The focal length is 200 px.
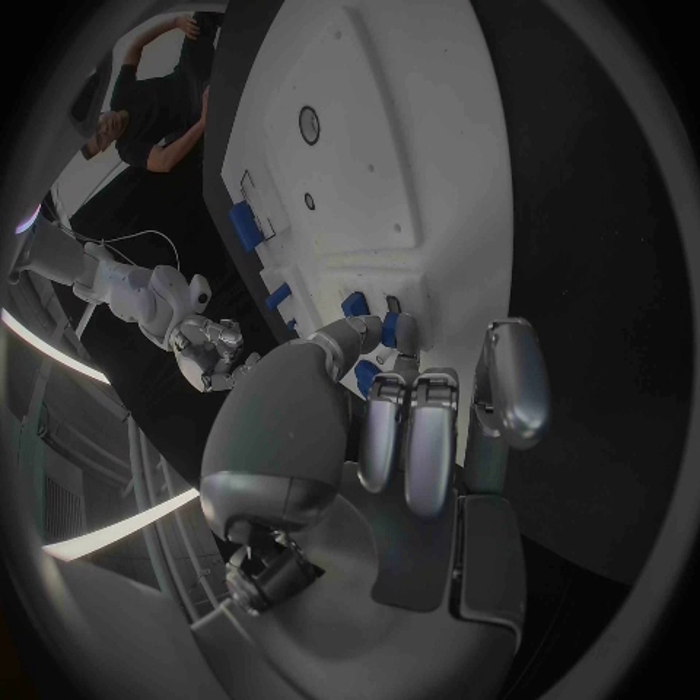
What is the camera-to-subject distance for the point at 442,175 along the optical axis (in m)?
0.070

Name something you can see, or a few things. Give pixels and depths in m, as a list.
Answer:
- small peg [355,302]: 0.151 m

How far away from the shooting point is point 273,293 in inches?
9.75

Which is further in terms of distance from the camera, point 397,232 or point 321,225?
point 321,225

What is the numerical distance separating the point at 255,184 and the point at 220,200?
314 millimetres

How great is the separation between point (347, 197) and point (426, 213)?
49 millimetres

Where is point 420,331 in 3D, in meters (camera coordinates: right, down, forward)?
(0.047, -0.010, 0.128)

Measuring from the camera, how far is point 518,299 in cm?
7.5

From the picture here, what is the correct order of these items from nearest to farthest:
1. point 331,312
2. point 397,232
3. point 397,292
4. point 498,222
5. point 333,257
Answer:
point 498,222 → point 397,232 → point 397,292 → point 333,257 → point 331,312

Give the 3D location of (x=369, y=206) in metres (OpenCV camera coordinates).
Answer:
(0.010, -0.065, 0.100)

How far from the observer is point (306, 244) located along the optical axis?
187mm

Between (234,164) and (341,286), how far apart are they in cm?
22.3

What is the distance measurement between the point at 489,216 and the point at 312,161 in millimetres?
109

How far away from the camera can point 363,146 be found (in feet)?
0.258

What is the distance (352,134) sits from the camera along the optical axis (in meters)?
0.078

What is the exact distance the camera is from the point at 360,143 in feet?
0.258

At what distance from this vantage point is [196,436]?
3.515ft

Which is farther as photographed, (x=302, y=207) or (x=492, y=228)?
(x=302, y=207)
